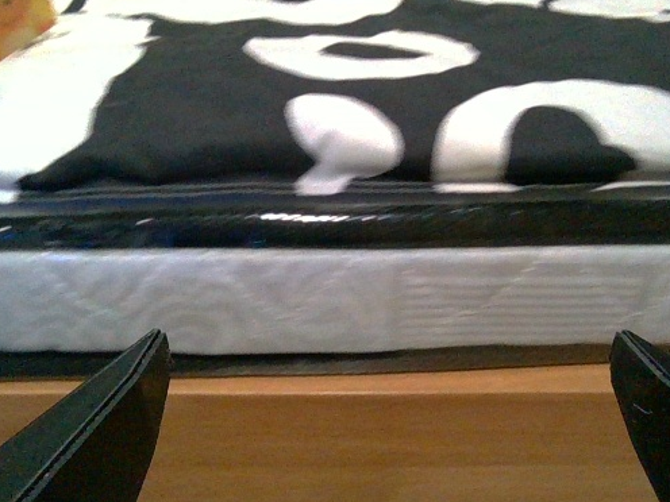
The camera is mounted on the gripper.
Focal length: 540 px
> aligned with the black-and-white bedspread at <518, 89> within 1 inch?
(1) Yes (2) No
2
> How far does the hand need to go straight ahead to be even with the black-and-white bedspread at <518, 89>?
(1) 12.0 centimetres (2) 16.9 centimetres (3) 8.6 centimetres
2
